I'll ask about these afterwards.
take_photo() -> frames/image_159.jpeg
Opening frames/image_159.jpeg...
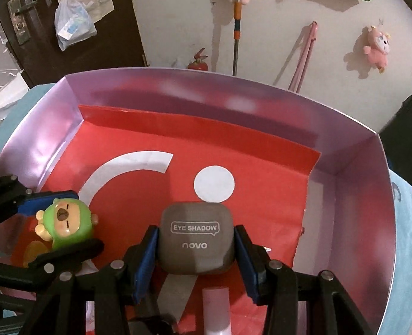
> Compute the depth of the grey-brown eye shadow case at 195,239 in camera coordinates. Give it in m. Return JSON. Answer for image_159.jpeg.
{"value_m": 0.104}
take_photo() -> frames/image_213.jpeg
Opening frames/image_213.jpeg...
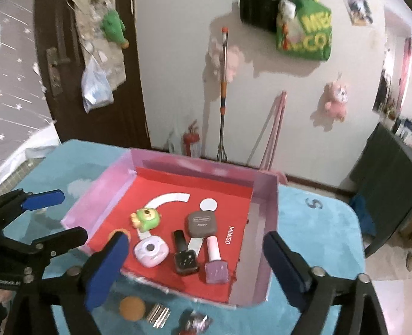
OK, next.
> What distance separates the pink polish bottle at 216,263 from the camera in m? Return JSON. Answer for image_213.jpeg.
{"value_m": 0.235}
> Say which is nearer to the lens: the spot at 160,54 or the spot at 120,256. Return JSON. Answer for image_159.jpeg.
{"value": "spot at 120,256"}
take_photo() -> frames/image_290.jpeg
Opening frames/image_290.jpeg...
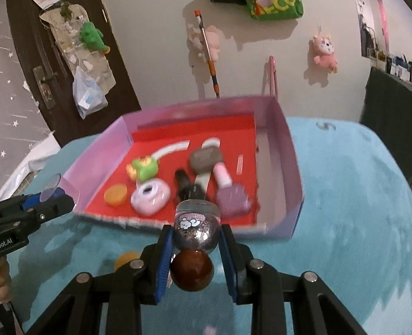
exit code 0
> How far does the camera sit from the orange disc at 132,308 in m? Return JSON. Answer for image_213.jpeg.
{"value_m": 0.178}
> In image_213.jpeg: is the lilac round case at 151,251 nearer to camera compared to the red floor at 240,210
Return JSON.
{"value": true}
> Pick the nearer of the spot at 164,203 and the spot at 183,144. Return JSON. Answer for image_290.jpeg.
{"value": "spot at 164,203"}
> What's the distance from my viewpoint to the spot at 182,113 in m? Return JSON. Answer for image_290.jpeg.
{"value_m": 0.332}
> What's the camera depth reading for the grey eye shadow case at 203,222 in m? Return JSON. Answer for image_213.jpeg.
{"value_m": 0.293}
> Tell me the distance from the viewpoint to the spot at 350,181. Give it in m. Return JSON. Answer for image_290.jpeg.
{"value_m": 0.194}
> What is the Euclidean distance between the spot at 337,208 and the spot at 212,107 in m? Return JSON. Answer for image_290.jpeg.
{"value_m": 0.253}
